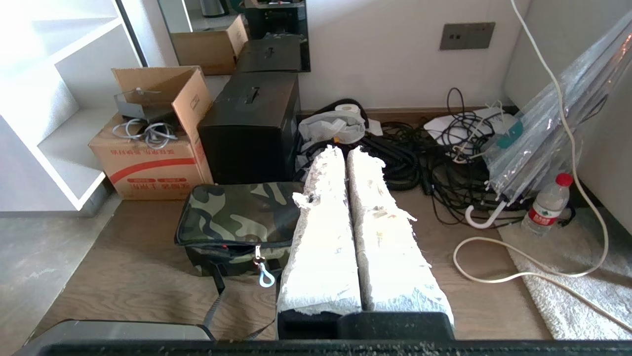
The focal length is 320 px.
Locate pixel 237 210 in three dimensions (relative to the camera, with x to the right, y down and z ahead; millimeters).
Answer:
(-199, 73, 794)

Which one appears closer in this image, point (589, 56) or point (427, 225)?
point (589, 56)

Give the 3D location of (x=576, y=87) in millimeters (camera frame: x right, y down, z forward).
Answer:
(586, -213, 711)

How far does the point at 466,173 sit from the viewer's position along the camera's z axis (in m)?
1.098

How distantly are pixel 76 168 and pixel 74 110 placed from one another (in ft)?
1.439

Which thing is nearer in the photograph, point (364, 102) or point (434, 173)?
point (434, 173)

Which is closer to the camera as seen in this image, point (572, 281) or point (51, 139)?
point (572, 281)

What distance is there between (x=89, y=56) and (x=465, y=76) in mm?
1455

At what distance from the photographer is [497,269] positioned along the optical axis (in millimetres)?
839

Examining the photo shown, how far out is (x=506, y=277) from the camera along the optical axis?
32.33 inches

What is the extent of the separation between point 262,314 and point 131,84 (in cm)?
87.7

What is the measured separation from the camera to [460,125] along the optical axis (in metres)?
1.196

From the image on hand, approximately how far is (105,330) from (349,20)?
1.105 m

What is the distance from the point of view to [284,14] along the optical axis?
1100 mm

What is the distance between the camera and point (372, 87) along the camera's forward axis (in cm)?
128.6

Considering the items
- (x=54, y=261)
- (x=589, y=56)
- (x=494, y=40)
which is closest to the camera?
(x=589, y=56)

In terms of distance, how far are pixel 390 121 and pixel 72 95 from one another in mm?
1336

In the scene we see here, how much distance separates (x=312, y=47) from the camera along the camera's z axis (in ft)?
3.868

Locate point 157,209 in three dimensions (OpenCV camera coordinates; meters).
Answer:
(-0.535, 0.094, 1.059)

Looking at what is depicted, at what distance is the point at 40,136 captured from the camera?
1.163 metres

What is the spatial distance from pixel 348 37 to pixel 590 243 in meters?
0.992

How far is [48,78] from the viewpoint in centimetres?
120.1

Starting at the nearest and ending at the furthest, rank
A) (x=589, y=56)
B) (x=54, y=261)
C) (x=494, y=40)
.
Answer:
(x=589, y=56)
(x=54, y=261)
(x=494, y=40)
